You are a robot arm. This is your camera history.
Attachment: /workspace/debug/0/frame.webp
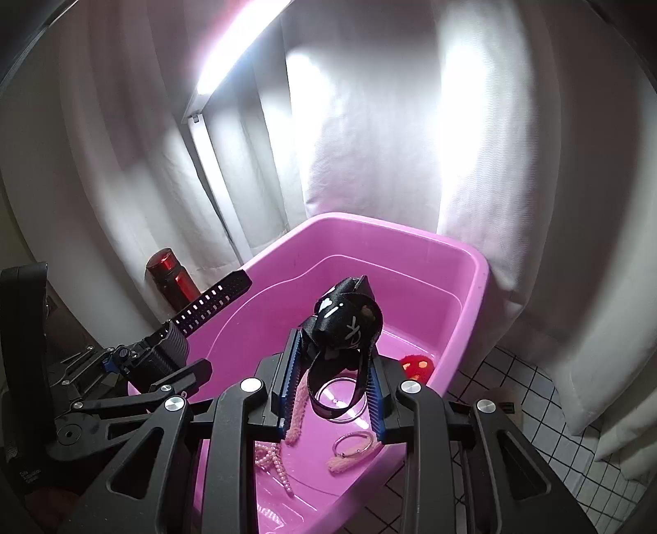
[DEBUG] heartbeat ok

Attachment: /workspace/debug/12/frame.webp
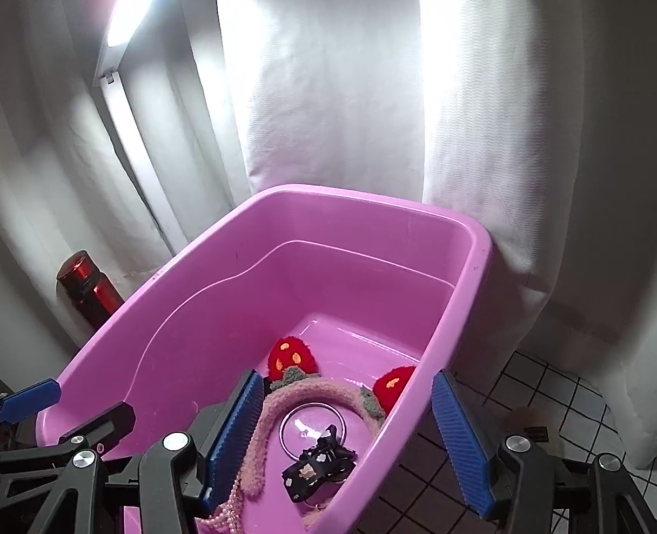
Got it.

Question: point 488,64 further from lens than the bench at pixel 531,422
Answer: no

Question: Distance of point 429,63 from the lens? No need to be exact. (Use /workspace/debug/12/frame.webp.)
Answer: Roughly 8 inches.

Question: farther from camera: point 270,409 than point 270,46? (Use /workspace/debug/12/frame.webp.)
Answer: yes

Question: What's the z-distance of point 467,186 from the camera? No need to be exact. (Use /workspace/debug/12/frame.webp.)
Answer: Approximately 9 inches.

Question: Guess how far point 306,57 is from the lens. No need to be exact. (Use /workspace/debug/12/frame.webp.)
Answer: Looks like 11 inches.

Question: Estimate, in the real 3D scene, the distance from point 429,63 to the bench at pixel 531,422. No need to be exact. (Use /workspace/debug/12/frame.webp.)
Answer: Close to 13 inches.

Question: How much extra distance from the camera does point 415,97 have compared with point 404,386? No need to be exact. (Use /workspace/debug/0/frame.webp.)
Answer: By about 6 inches.

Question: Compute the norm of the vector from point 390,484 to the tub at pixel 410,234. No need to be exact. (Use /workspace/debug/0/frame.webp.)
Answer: The distance is about 12 inches.

